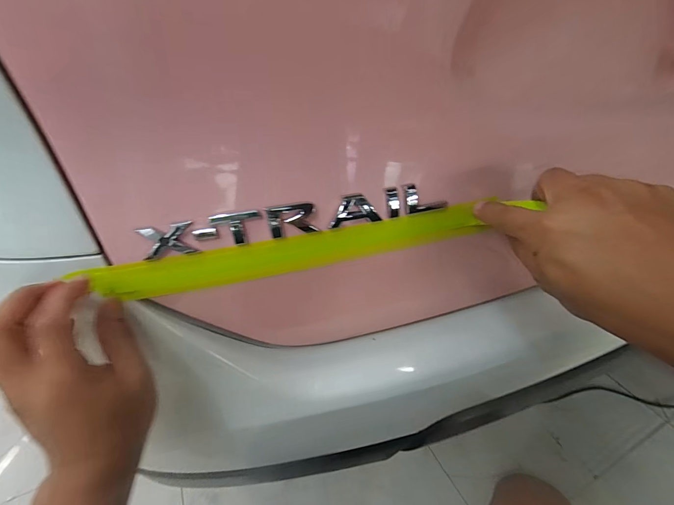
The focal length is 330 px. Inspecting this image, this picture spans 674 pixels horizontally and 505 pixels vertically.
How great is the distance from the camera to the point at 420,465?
2.680 feet

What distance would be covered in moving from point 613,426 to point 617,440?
30 millimetres

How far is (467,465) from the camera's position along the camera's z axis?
0.815m

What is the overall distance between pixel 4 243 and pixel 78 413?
0.658ft

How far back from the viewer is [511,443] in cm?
83.7

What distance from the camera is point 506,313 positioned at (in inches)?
14.14

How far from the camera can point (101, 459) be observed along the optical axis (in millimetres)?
219

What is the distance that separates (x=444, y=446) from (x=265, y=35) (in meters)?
0.998

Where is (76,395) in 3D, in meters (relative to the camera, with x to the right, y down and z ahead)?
(-0.159, 0.087, 0.201)

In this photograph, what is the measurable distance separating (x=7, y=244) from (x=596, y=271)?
456 mm

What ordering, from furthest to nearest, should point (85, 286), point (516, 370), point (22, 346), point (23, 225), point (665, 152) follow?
1. point (665, 152)
2. point (516, 370)
3. point (23, 225)
4. point (85, 286)
5. point (22, 346)

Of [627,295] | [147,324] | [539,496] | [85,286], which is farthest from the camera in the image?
[539,496]

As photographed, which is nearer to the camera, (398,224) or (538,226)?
(538,226)

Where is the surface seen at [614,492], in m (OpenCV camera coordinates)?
(0.625, 0.540, 0.745)

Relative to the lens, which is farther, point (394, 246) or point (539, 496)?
point (539, 496)

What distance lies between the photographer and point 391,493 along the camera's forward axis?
2.516 feet

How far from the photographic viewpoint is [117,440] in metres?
0.226

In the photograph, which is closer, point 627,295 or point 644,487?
point 627,295

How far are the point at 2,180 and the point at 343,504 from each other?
84.1 centimetres

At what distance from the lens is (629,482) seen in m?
0.745

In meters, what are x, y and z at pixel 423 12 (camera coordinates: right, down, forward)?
(0.142, -0.397, 0.545)

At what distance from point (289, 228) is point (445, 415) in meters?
0.296

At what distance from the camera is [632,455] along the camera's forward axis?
760mm
